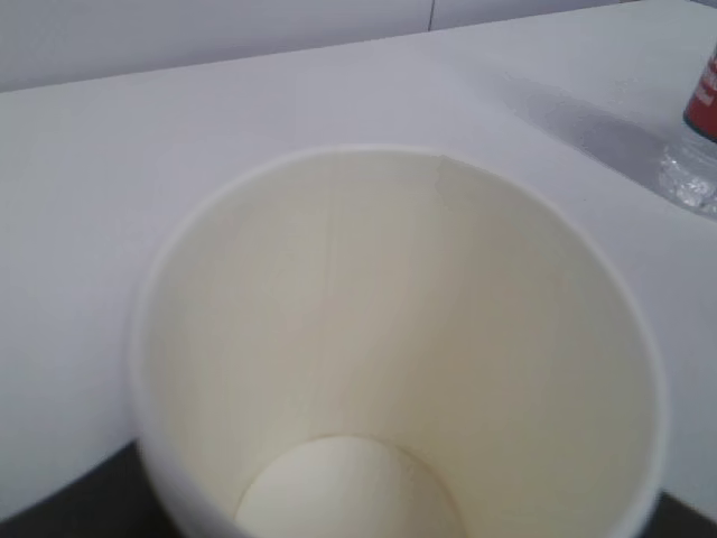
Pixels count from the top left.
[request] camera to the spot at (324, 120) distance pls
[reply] About 307 millimetres.
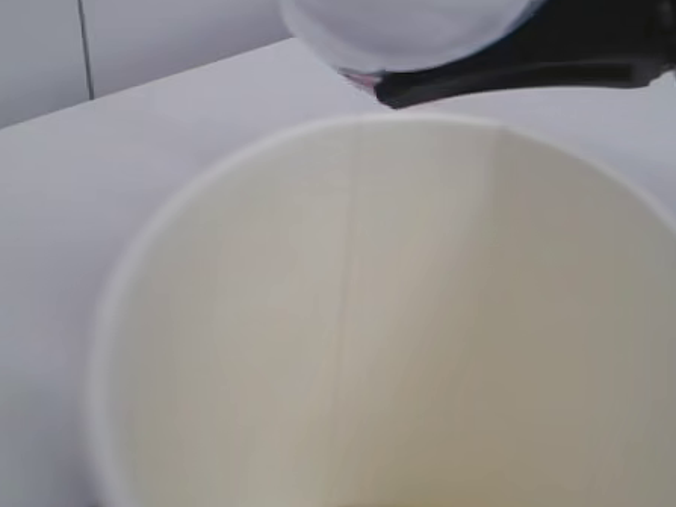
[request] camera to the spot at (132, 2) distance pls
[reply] About 420 millimetres.
